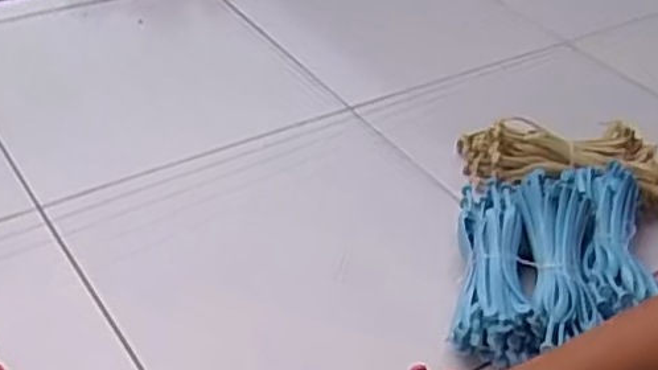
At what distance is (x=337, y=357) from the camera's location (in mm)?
1053

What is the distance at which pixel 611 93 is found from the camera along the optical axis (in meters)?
1.236

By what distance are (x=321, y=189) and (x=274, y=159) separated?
6.9cm

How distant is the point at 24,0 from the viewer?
3.649 ft

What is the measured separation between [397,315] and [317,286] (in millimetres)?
109

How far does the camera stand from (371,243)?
100.1 cm

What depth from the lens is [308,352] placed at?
1045 millimetres

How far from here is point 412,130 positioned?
1113 mm

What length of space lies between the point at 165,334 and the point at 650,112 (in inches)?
32.47

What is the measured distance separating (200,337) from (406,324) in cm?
26.4

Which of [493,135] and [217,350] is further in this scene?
[217,350]

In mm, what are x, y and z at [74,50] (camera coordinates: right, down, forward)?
(-355, -186, 1143)

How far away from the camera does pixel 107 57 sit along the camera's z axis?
1.160 meters

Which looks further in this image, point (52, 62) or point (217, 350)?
point (52, 62)

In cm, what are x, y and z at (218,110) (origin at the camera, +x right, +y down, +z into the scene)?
(-16.7, -11.2, 123.8)

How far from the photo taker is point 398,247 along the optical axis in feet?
3.283

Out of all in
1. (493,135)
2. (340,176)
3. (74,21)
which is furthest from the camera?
(74,21)

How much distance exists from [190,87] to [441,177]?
44.6 centimetres

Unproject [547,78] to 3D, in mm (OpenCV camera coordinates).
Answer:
(303, -147, 1144)

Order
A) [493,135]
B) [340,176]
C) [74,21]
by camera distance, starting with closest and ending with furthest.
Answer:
1. [493,135]
2. [340,176]
3. [74,21]

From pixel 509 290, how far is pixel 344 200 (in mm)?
312

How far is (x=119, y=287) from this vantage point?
0.946 metres
